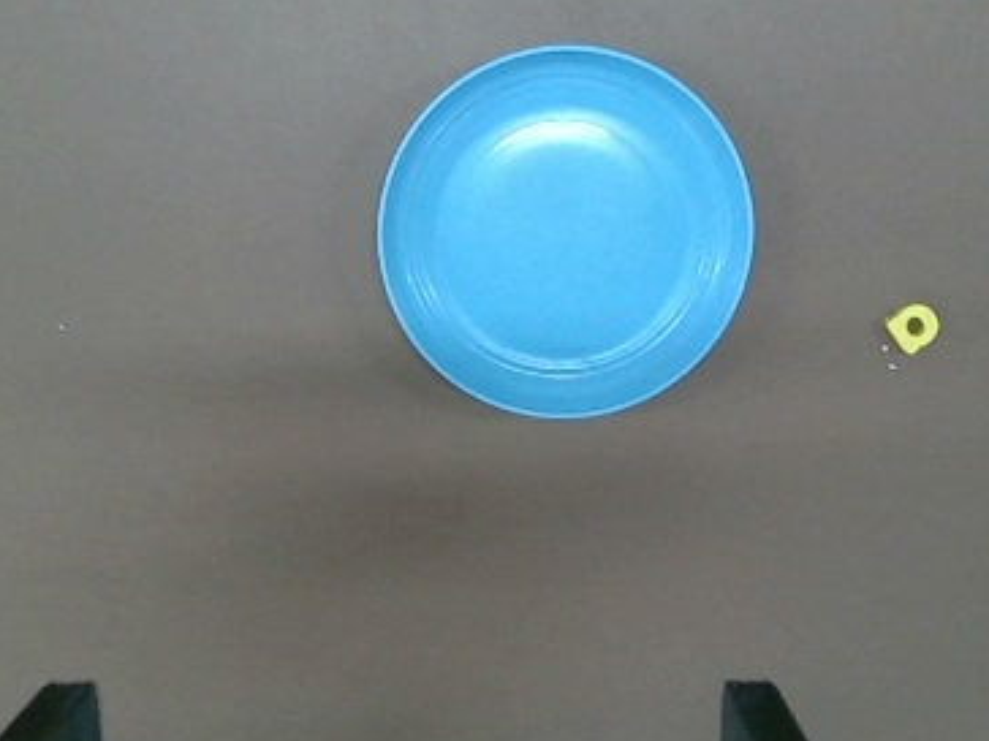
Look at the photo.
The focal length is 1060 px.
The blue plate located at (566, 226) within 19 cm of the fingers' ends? No
